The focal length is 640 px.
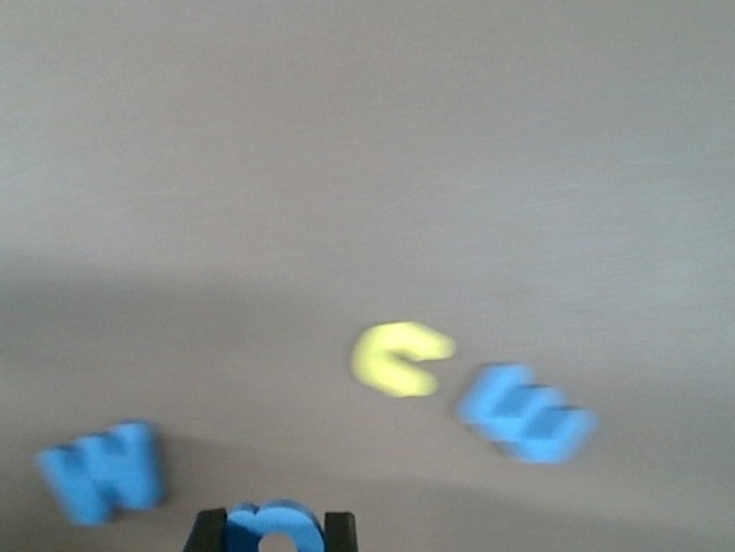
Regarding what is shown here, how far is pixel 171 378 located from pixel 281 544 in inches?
3.85

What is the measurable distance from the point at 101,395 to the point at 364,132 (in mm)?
136

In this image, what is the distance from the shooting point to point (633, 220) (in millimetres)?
235

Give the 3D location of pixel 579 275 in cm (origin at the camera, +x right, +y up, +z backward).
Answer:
(7.5, 0.0, -23.4)

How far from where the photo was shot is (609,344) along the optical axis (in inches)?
9.22

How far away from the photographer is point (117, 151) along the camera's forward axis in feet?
0.744

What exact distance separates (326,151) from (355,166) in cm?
1.2

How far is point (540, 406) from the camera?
22.6cm

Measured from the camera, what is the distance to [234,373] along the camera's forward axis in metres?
0.228

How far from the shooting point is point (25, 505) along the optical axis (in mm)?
223

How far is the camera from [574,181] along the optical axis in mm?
234

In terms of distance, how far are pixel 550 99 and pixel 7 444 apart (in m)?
0.235

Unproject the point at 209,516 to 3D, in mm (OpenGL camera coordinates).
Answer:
(-39, -59, -151)

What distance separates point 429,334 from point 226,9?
138 mm

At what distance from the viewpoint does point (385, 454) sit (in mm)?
230

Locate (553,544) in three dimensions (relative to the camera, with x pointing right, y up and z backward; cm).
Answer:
(6.8, -9.9, -23.3)

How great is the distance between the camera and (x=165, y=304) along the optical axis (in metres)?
0.227

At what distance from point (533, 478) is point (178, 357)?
13.7 centimetres
